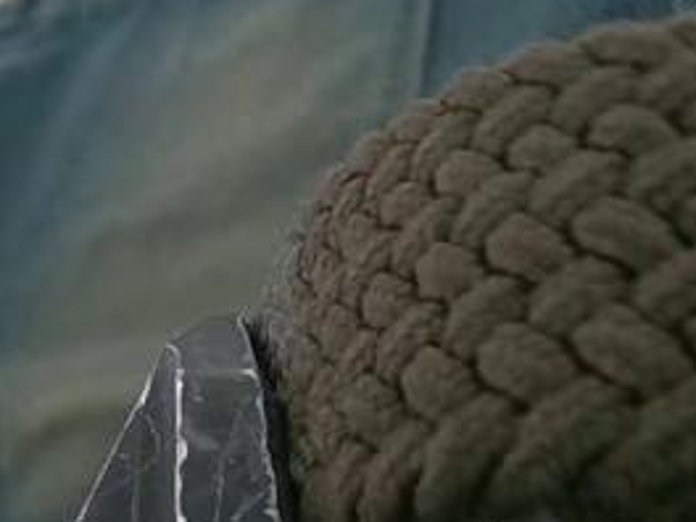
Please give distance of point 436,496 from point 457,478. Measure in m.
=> 0.002 meters
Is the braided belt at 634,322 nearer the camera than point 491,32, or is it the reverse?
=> the braided belt at 634,322
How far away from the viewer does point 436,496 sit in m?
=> 0.062 meters
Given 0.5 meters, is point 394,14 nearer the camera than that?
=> yes
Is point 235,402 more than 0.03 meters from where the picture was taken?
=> yes
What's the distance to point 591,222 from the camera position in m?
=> 0.064 meters
